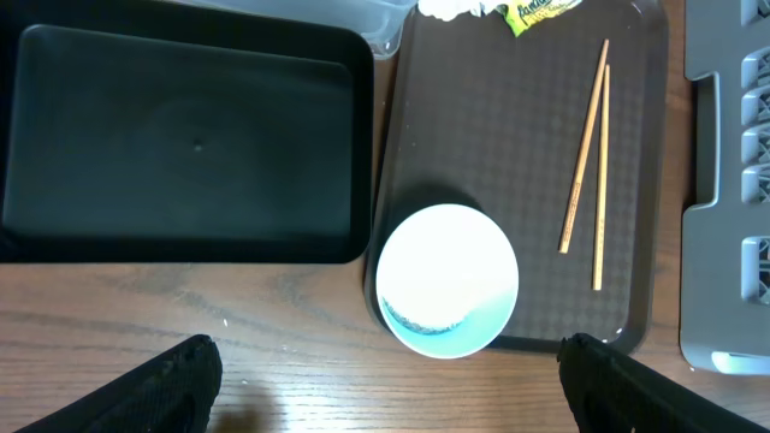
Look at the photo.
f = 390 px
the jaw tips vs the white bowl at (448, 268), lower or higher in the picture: lower
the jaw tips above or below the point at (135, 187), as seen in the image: below
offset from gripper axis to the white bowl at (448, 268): 5 centimetres to the right and 12 centimetres down
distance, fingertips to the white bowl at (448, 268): 25 centimetres
